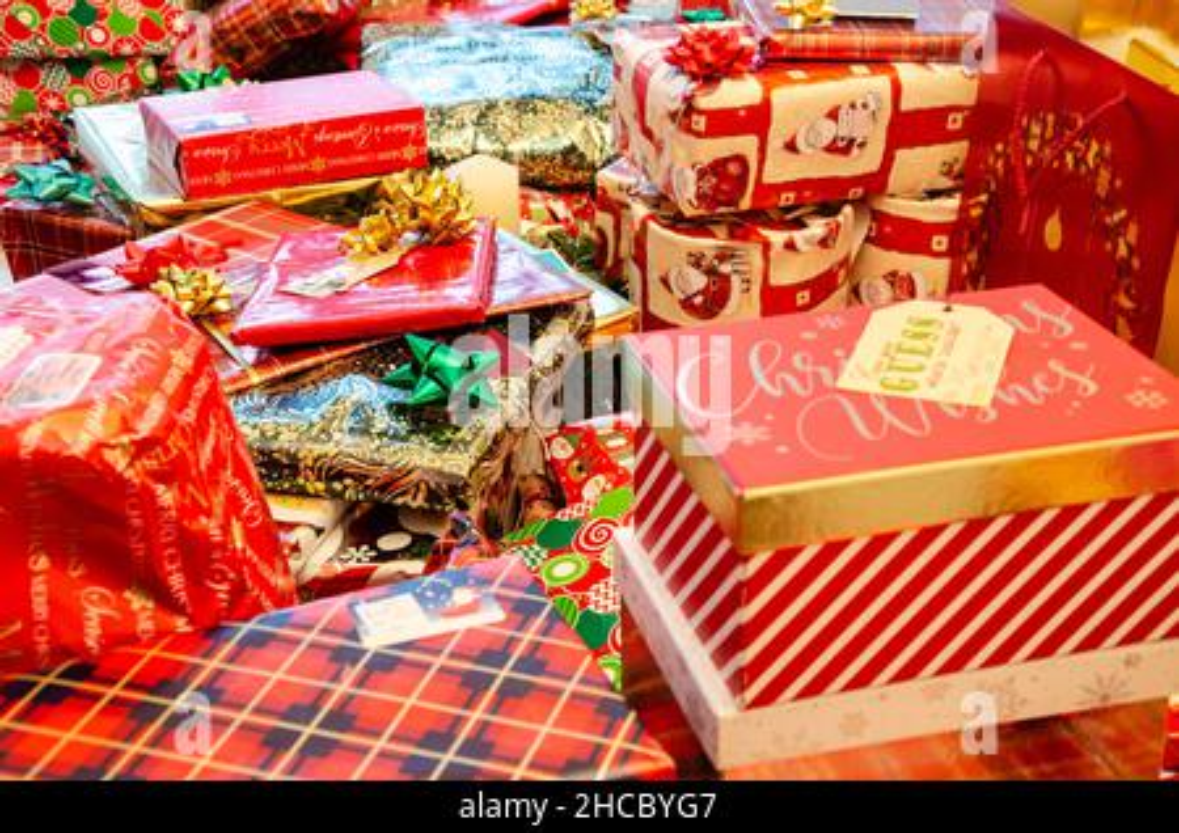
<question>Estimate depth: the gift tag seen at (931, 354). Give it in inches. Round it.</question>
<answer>50 in</answer>
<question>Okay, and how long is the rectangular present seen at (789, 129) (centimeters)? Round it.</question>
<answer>29 cm</answer>
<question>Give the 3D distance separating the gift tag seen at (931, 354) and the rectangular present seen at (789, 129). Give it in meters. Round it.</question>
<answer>0.58 m</answer>
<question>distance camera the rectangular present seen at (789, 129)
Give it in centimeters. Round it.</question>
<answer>181 cm</answer>
